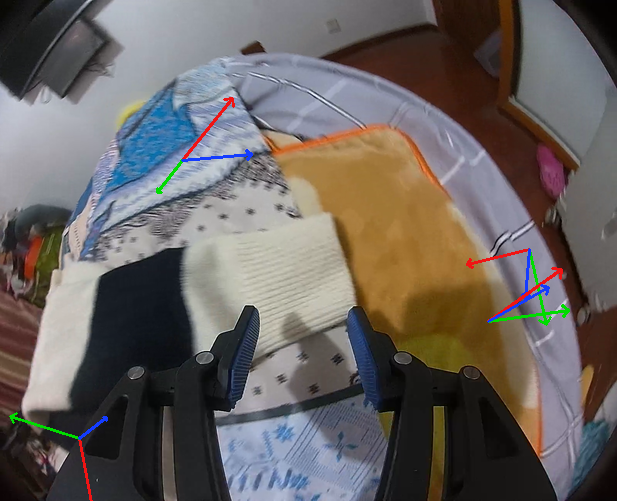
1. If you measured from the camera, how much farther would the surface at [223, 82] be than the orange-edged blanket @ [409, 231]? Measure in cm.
by 19.7cm
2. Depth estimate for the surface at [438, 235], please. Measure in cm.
Depth: 13.2cm.
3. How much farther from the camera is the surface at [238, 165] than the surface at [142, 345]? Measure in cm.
It's 6.8cm farther away.
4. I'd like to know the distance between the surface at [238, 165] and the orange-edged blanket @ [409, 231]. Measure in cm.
Somewhere around 16.3cm.
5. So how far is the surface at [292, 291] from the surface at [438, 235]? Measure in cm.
It's about 10.0cm.
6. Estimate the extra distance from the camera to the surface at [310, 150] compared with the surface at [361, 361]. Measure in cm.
11.0cm.
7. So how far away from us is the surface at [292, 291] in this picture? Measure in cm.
14.9cm.
